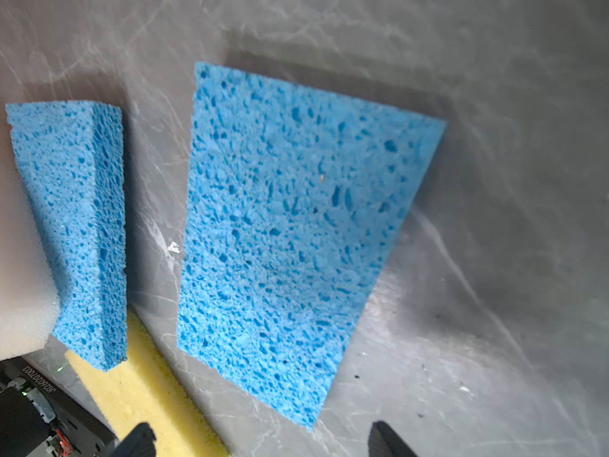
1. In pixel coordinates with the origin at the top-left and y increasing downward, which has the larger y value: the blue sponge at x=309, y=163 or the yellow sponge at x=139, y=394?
The yellow sponge.
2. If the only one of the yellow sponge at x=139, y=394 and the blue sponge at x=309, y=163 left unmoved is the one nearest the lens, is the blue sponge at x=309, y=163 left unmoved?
Yes.
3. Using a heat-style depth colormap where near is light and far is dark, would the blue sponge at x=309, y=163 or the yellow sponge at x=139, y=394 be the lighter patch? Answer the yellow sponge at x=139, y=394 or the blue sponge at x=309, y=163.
The blue sponge.
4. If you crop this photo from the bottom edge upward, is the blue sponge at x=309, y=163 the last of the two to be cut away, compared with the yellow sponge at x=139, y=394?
Yes.
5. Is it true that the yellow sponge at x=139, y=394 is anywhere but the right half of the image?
Yes.
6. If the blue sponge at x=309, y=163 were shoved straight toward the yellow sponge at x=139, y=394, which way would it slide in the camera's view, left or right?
Left.
